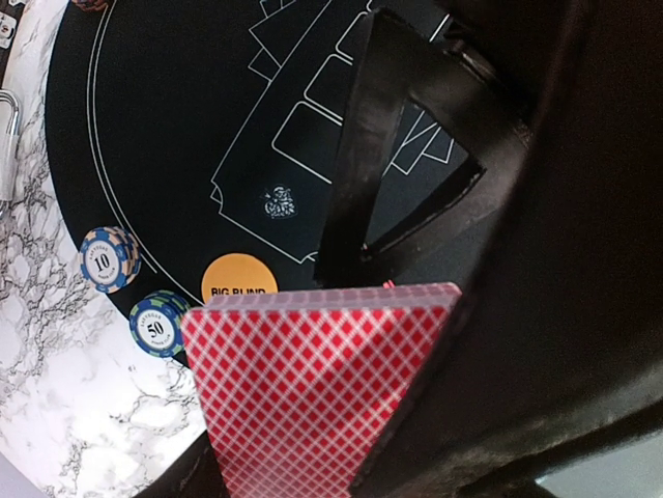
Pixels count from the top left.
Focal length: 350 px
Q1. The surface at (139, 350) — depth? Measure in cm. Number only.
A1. 22.3

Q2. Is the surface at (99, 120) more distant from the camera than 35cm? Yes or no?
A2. No

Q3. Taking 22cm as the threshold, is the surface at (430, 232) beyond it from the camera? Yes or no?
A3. No

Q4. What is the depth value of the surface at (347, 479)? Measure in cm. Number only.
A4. 6.8

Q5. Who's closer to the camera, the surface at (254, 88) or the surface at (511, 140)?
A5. surface at (511, 140)

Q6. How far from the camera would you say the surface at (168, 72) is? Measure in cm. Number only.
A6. 18.3

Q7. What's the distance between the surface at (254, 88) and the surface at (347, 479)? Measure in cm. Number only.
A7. 19.9

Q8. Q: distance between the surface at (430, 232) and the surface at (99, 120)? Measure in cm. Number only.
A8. 22.4

